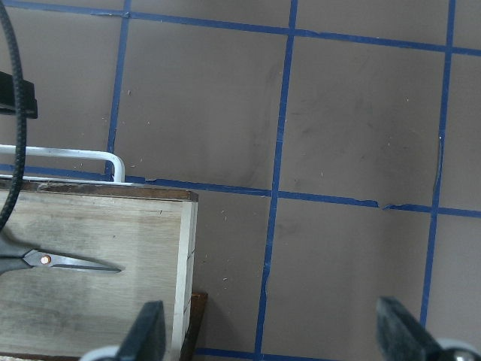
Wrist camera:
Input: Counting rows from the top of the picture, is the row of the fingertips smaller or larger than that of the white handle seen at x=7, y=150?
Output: larger
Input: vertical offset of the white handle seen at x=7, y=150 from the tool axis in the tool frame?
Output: 6.9 centimetres up
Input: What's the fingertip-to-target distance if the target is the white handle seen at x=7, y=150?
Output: about 33.8 centimetres
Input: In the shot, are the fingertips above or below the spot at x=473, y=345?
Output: above
